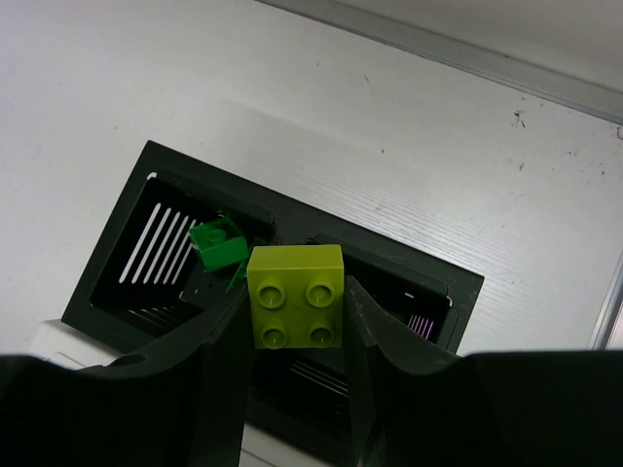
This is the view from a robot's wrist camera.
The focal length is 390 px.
TCP lateral offset to the green lego brick at x=295, y=281: 0.1 cm to the left.
sensor-to-green lego brick at x=295, y=281 distance: 12.9 cm.
